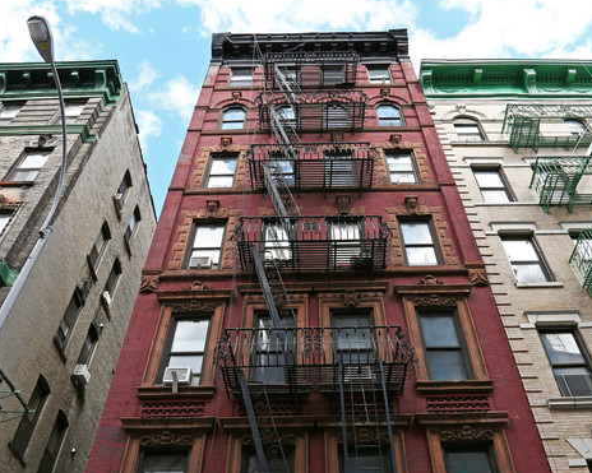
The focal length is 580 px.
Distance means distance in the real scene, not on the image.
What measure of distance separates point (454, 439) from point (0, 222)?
46.7ft

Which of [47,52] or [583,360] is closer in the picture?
[47,52]

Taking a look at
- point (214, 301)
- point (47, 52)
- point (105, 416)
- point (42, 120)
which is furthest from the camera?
point (42, 120)

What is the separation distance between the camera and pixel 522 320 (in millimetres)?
13706

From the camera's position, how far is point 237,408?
12.0 metres

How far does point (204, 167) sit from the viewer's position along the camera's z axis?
63.4 feet

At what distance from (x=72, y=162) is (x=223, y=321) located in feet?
31.3

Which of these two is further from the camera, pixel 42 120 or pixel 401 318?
pixel 42 120

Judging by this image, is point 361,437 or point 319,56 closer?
point 361,437

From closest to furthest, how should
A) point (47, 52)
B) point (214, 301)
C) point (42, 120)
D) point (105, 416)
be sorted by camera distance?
1. point (47, 52)
2. point (105, 416)
3. point (214, 301)
4. point (42, 120)

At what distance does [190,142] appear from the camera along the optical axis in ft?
67.4

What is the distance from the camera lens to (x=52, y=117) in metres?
22.7

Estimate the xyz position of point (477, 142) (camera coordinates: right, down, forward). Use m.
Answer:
(6.25, -3.23, 20.16)

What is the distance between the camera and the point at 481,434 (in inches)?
442

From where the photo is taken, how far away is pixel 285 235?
16.5m

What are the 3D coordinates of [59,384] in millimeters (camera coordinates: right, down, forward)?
(-6979, 4373, 17192)

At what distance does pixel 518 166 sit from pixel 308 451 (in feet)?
40.5

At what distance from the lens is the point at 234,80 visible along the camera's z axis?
25.0 m

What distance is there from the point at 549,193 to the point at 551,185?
25 cm

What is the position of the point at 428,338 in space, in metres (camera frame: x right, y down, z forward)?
(3.08, 2.38, 13.42)

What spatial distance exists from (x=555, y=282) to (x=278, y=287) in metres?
7.04

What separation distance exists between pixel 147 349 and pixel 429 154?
36.9 ft

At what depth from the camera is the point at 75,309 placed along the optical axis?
747 inches
